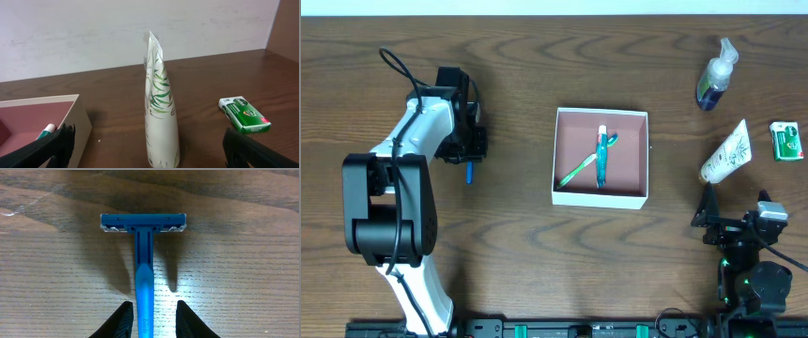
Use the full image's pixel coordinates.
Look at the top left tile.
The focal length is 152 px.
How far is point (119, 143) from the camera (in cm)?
29.5
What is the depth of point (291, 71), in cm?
45.3
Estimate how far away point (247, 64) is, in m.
0.522
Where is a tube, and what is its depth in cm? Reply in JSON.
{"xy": [161, 107], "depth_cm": 16.8}
